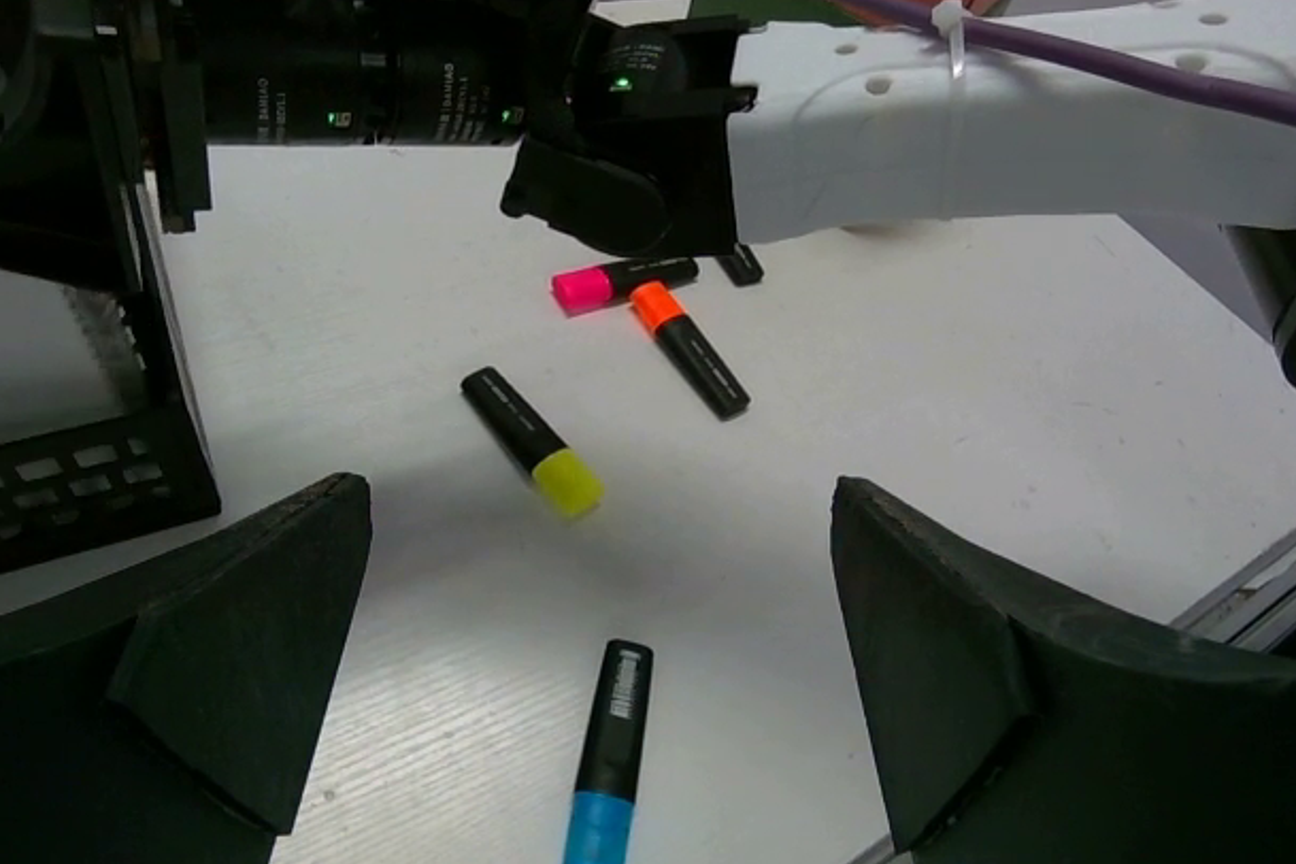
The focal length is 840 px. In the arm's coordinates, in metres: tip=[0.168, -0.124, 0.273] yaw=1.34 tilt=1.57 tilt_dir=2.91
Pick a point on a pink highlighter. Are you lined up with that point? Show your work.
Pink highlighter: pixel (592, 288)
Where the gripper would land if it went straight down: (471, 832)
Offset right in the picture ~ 0.038 m
Offset up in the picture ~ 0.319 m
Picture right, in the arm's axes = (cos(yaw), sin(yaw)) = (cos(1.34), sin(1.34)) = (0.229, 0.973)
Picture up, in the arm's axes = (-sin(yaw), cos(yaw)) = (-0.973, 0.229)
Move = offset right * picture right + offset up * picture up = 0.038 * (0.229, 0.973) + 0.319 * (-0.973, 0.229) = (-0.302, 0.110) m
Target = tip + move = (0.168, -0.124) + (-0.302, 0.110) = (-0.134, -0.014) m
Distance to move = sqrt((-0.302)**2 + 0.110**2) = 0.321 m
Lined up (within 0.02 m)? 0.321 >= 0.02, so no
